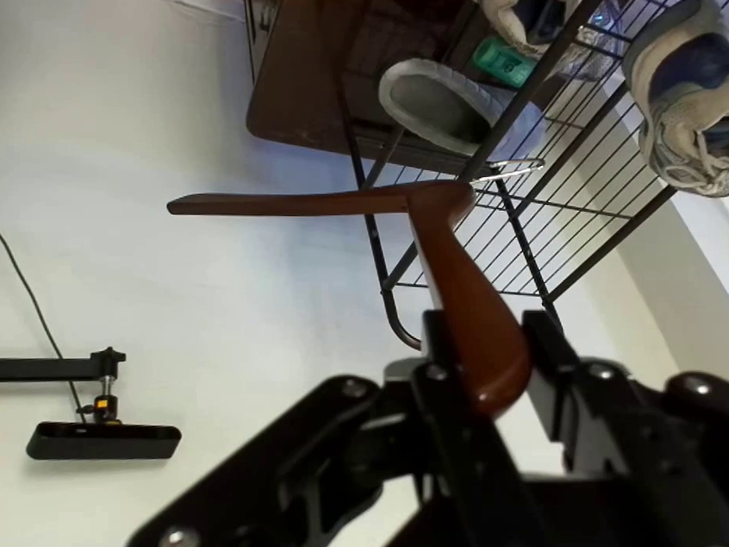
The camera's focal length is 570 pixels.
the spot at pixel (461, 164) distance from viewpoint (millimeters): 1060
further back: the spot at pixel (338, 363) or the spot at pixel (633, 345): spot at pixel (633, 345)
measured distance the spot at pixel (338, 363) to the spot at pixel (676, 446) (millimeters): 968
point-to-point distance the spot at pixel (645, 398)–the spot at pixel (174, 255) (millimeters): 1007
the spot at pixel (571, 186) distance from the spot at pixel (633, 345) (millimeters): 611
the spot at pixel (174, 255) z-depth (millimeters): 1041
the spot at pixel (571, 186) depth from viewpoint (millimeters): 1914
measured depth of the spot at pixel (645, 398) (millimeters): 119
